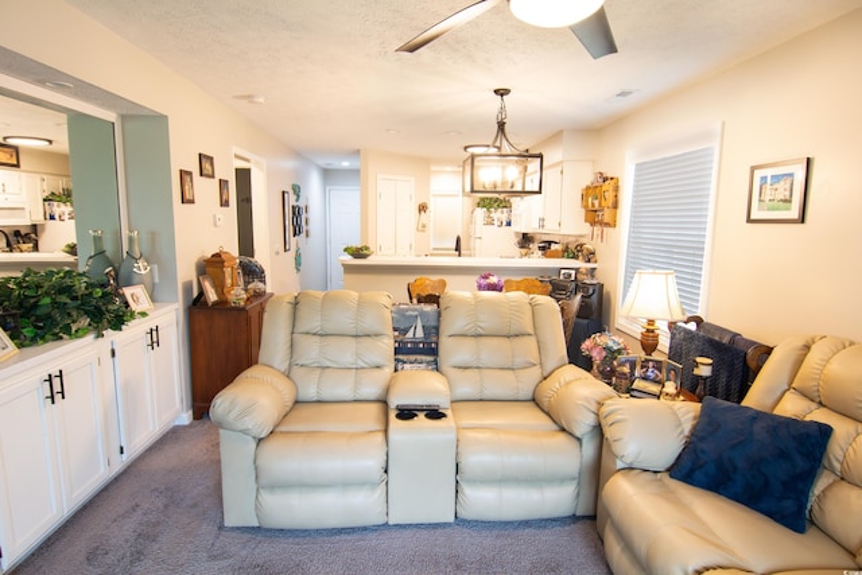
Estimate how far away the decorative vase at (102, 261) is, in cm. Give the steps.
Edge pixels: (101, 230), (94, 279)
Real size ≈ 33.1 cm
Size in pixels = √((101 - 94)² + (279 - 230)²) = 49 px
Focal length ≈ 450 px
Distance from the camera = focal length × real size / size in pixels = 450 × 33.1 / 49 = 304.0 cm
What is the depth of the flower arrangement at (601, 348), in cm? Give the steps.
Edge pixels: (580, 350), (624, 343)
Real size ≈ 26.7 cm
Size in pixels = √((624 - 580)² + (350 - 343)²) = 45 px
Distance from the camera = focal length × real size / size in pixels = 450 × 26.7 / 45 = 267.0 cm
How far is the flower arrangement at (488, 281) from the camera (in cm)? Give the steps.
Edge pixels: (475, 282), (503, 282)
Real size ≈ 22.7 cm
Size in pixels = 503 - 475 = 28 px
Distance from the camera = focal length × real size / size in pixels = 450 × 22.7 / 28 = 364.8 cm
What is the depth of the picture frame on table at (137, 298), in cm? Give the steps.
Edge pixels: (133, 285), (145, 312)
Real size ≈ 19.7 cm
Size in pixels = √((145 - 133)² + (312 - 285)²) = 30 px
Distance from the camera = focal length × real size / size in pixels = 450 × 19.7 / 30 = 295.5 cm
